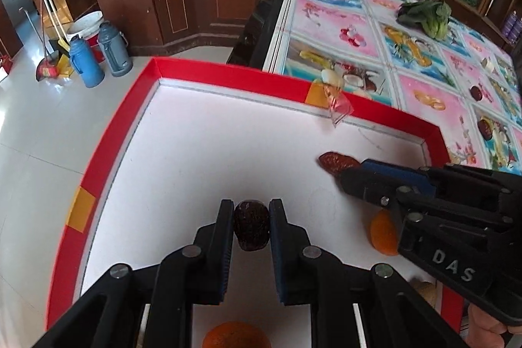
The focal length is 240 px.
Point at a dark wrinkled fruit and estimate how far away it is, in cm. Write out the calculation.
Pixel: (250, 230)
Edge pixels: (251, 199), (252, 251)
Size in the image = √((252 - 251)² + (251 - 199)²) = 52 px
Real size ≈ 2.6 cm
Depth = focal length · real size / size in the image = 240 · 2.6 / 52 = 12.0 cm
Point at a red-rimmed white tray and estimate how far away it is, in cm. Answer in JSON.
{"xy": [105, 159], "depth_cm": 13.5}
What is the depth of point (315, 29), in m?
0.278
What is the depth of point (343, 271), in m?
0.064
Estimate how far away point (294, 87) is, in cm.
17.3
